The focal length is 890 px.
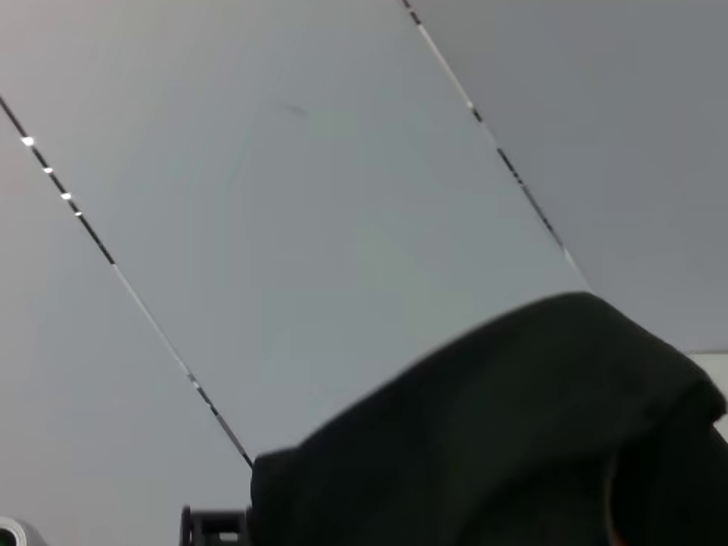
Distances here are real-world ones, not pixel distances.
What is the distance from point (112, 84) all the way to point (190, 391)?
1.007 ft

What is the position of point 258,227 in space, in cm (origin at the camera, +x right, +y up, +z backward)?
(-10.6, 4.5, -89.2)

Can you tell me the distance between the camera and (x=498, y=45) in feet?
2.84

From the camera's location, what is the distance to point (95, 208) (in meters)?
0.85

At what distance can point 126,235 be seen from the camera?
859 millimetres

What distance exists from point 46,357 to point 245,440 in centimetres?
20.1

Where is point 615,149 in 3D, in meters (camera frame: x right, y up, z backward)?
(0.226, 0.111, -0.805)

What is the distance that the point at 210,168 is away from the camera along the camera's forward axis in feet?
2.90

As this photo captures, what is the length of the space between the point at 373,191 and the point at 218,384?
0.25 meters

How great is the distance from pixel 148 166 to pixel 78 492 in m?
0.31

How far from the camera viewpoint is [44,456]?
822 mm

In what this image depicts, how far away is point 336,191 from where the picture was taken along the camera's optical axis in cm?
91.6

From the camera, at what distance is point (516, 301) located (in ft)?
3.12

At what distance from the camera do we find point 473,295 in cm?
94.2

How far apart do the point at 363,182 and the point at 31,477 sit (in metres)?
0.42

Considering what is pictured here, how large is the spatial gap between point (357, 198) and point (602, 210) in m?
0.24

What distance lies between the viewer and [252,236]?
2.917 feet

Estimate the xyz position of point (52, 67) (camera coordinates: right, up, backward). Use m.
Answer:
(-0.297, 0.196, -0.858)
